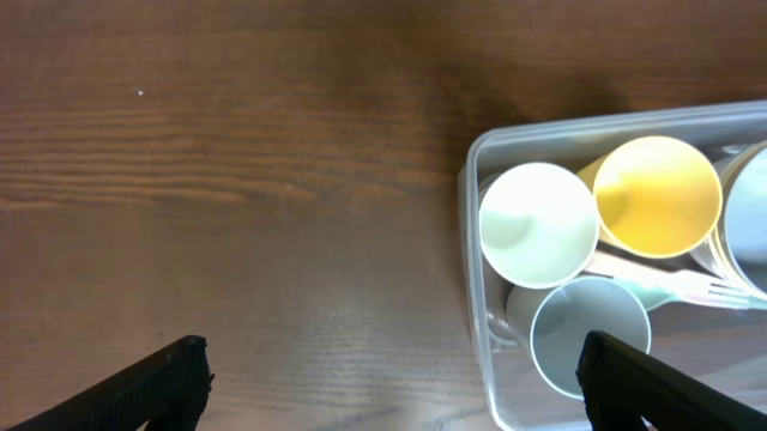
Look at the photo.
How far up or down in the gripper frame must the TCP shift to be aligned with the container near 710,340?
down by 6.7 inches
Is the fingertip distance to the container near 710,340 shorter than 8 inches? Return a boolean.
false
